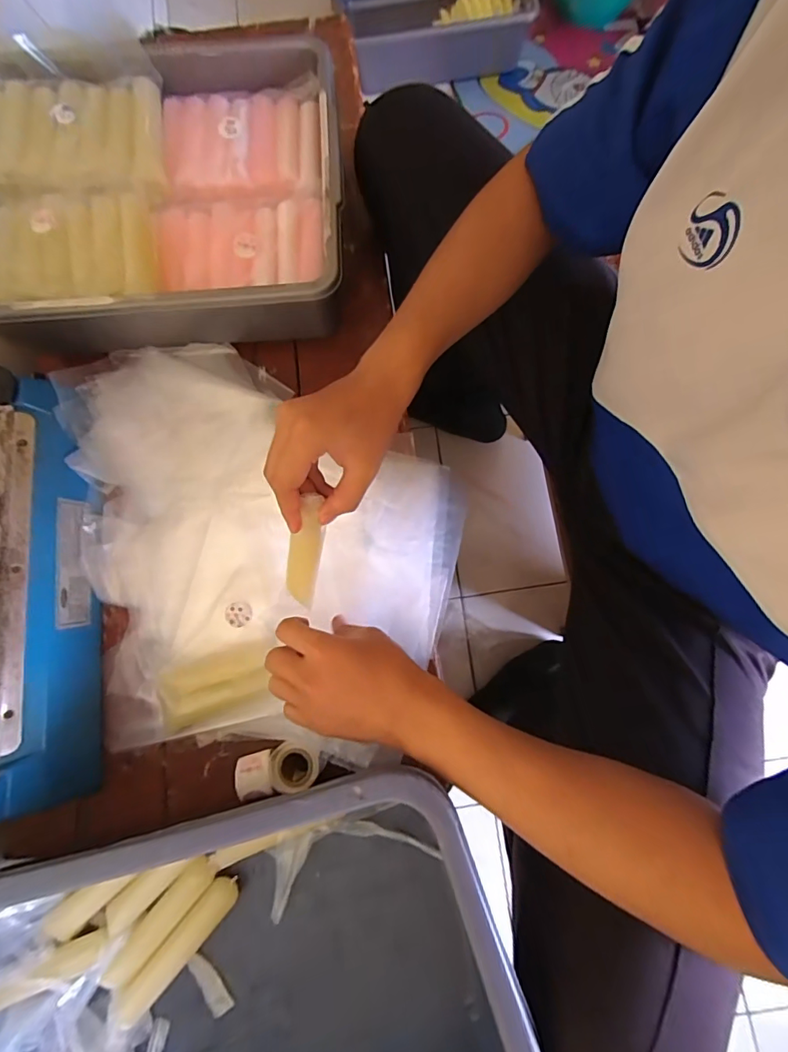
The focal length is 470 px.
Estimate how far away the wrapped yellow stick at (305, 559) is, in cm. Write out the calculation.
Opposite edges: (317, 494), (298, 604)
True size ≈ 8.8 cm
Apparent size = sqrt((317 - 298)^2 + (604 - 494)^2) = 112 px
Depth = focal length * true size / apparent size = 470 * 8.8 / 112 = 36.9 cm
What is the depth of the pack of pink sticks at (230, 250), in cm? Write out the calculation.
Opposite edges: (157, 249), (325, 239)
True size ≈ 16.6 cm
Apparent size = sqrt((325 - 157)^2 + (249 - 239)^2) = 168 px
Depth = focal length * true size / apparent size = 470 * 16.6 / 168 = 46.4 cm
